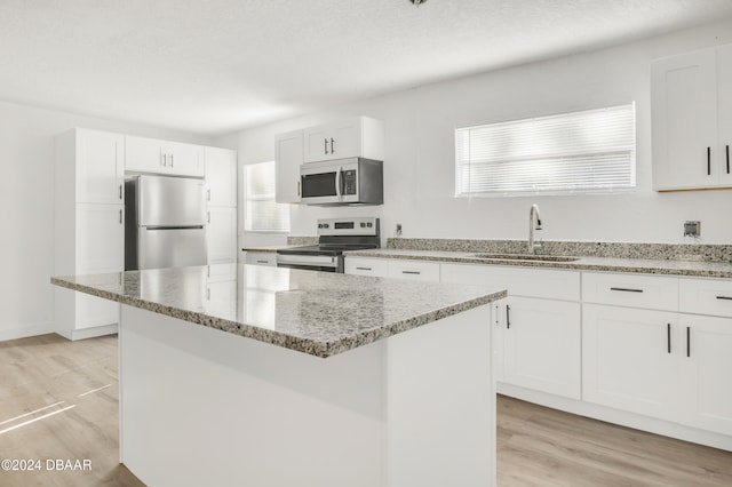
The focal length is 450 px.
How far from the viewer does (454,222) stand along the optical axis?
3.90 meters

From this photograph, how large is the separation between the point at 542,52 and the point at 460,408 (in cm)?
281

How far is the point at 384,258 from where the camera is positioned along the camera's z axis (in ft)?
11.7

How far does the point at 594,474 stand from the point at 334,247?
116 inches

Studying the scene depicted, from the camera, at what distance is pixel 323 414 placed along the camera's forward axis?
1.23 m

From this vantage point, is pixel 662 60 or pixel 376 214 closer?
pixel 662 60

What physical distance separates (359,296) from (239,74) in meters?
2.97

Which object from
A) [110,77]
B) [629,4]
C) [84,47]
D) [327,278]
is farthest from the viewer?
[110,77]

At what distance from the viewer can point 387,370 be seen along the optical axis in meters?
1.09

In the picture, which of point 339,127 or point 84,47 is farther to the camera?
point 339,127

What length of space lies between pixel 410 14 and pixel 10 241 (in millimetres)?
4519

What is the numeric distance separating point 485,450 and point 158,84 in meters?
3.92

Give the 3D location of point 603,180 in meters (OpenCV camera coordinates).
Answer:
(1.69, -0.45, 3.20)

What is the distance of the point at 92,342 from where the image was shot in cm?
447

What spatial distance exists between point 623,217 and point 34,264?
5.54 m

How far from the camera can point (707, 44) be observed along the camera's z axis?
2791 mm

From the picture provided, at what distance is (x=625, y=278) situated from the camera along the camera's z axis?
8.19 feet

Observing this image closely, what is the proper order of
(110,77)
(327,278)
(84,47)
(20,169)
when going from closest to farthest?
(327,278) < (84,47) < (110,77) < (20,169)

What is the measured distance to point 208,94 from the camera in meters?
4.29

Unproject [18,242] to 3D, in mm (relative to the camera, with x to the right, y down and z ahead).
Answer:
(-3581, -6, 4637)

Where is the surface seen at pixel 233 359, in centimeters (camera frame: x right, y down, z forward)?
(-44, 39, 151)

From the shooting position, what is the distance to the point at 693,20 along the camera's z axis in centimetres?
273

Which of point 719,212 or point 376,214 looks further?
point 376,214
